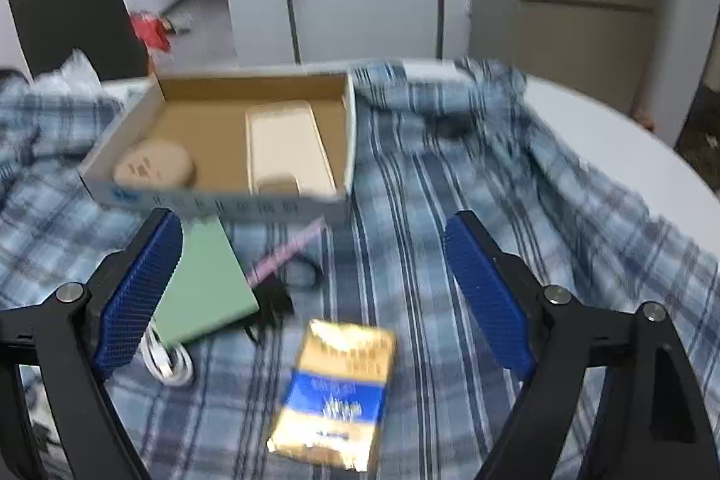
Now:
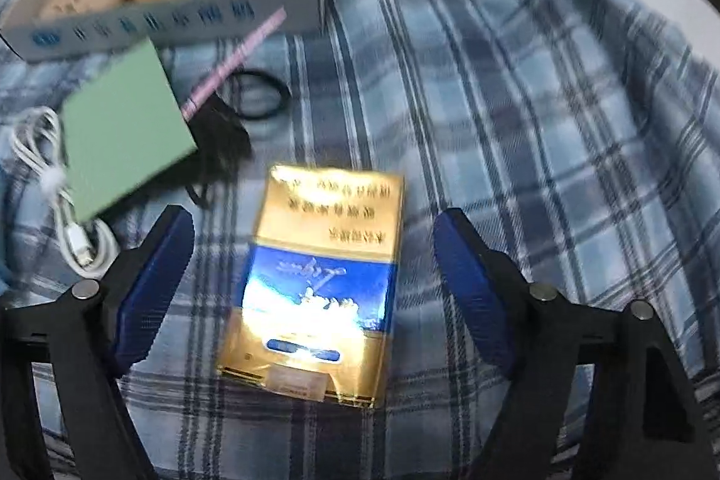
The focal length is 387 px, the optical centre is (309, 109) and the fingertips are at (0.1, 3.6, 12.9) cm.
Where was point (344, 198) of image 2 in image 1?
[357, 345]
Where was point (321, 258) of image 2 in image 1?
[340, 381]
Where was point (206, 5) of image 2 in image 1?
[264, 202]
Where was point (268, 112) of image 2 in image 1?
[306, 284]
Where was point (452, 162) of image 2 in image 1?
[432, 323]
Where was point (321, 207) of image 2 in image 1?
[342, 350]
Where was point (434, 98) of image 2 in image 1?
[423, 279]
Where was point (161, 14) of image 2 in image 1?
[227, 201]
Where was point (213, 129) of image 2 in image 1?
[268, 293]
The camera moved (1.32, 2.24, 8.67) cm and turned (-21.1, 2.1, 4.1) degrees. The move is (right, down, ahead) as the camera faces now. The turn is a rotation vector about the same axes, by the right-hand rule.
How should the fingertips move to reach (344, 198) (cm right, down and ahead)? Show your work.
In image 1: (357, 345)
Lens distortion: too large to triangulate
Estimated depth ≈ 13.8 cm
Right of the camera = (x - centre x) · depth / focal length = (344 - 309) · 13.8 / 387 = 1.2 cm
Down from the camera = (y - centre y) · depth / focal length = (198 - 109) · 13.8 / 387 = 3.2 cm
Offset = (right, down, depth) - fingertips = (1.2, 3.2, 13.8) - (0.1, 3.6, 12.9) = (1.1, -0.4, 0.9) cm
Between the fingers? maybe
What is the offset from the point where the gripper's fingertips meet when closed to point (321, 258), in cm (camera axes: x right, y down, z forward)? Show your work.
In image 1: (340, 381)
Lens distortion: too large to triangulate
Estimated depth ≈ 12.6 cm
Right of the camera ≈ 0.4 cm
Down from the camera ≈ 5.1 cm
Offset = (right, down, depth) - fingertips = (0.4, 5.1, 12.6) - (0.1, 3.6, 12.9) = (0.3, 1.5, -0.3) cm
Between the fingers? maybe
